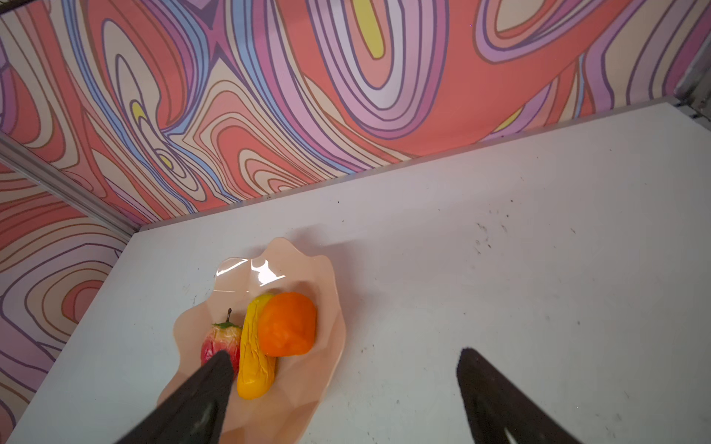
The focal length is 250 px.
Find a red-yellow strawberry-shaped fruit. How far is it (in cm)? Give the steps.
Location: (223, 338)
Edges: (204, 340), (239, 343)
Size in pixels = √((239 - 204)² + (343 - 340)²) = 35 px
True size ≈ 4.3 cm
Depth = focal length × true size / size in pixels = 250 × 4.3 / 35 = 30.7 cm
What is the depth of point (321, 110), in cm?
44.8
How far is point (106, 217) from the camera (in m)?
0.650
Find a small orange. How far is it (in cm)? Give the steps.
Location: (287, 319)
Edges: (258, 324), (316, 324)
Size in pixels = 316 - 258 = 58 px
True size ≈ 6.9 cm
Depth = focal length × true size / size in pixels = 250 × 6.9 / 58 = 29.7 cm
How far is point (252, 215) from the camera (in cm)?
54.5
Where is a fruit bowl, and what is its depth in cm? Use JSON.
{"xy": [272, 418], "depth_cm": 27.9}
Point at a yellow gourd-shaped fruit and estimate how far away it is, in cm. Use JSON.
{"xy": [255, 376], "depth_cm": 29.7}
